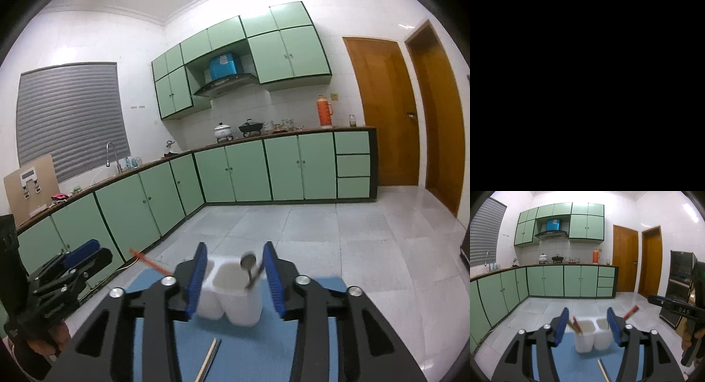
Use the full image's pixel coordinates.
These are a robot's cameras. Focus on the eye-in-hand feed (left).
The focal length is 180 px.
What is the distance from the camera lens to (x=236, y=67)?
183.3cm

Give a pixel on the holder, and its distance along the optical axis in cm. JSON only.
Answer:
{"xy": [232, 297], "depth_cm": 25.1}

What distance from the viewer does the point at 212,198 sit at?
7.912 feet

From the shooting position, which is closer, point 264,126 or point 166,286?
point 166,286

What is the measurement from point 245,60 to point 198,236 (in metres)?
2.339

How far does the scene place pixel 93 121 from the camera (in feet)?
4.676

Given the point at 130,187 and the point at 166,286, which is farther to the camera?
the point at 130,187

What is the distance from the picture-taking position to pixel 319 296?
68mm

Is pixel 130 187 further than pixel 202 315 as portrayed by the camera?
Yes

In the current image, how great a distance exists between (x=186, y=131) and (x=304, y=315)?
3.094 m

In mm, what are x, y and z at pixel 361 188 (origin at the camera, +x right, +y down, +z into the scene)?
(1305, -123, 1536)

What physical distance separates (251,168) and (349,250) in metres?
1.341

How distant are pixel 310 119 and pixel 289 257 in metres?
1.716

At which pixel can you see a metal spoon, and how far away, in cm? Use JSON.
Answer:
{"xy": [250, 269], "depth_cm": 28.3}

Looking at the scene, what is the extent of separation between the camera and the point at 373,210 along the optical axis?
1.402m

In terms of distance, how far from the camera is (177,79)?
1989 millimetres

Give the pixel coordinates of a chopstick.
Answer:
(208,360)

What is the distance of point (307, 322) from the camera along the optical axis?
0.182 feet

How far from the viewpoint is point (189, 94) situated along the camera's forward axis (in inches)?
79.71

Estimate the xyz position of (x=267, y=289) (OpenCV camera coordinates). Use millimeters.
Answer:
(76, 203, 375)
